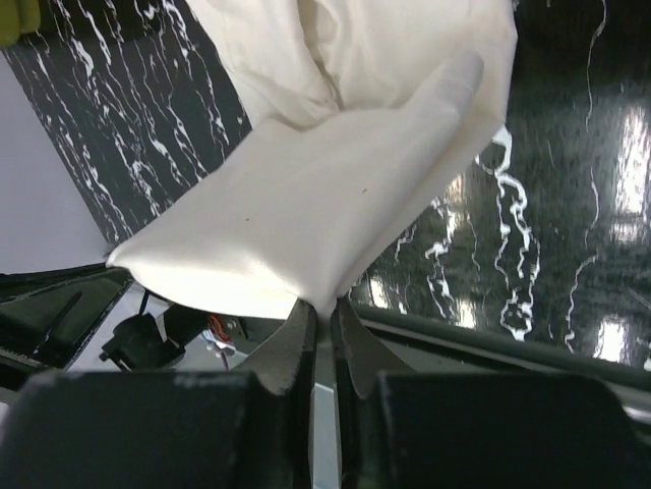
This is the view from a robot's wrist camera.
Question: For this image, determine the depth of pixel (432,354).
[a] 564 millimetres [b] 393 millimetres
Answer: b

Question: Depth to pixel (4,382), please.
[a] 245 millimetres [b] 122 millimetres
Answer: a

Question: What's the distance to pixel (305,77) from the camera position?
[a] 423 millimetres [b] 628 millimetres [c] 285 millimetres
Answer: c

Question: Going by depth from the camera, is pixel (407,380) the nearer one relative to pixel (418,61)?
[a] Yes [b] No
Answer: a

Question: I need to know which of pixel (599,191) and pixel (135,160) is farther from the camera.
[a] pixel (599,191) [b] pixel (135,160)
Answer: b

Question: What is the true 3D distance from pixel (4,382) to pixel (305,77)?
[a] 279 millimetres [b] 162 millimetres
Answer: a

Question: Distance from pixel (599,191) to pixel (135,160)?
[a] 521 millimetres [b] 1096 millimetres
Answer: a

Question: Next, the distance between pixel (418,61) and pixel (432,354).
[a] 135 millimetres [b] 268 millimetres
Answer: b

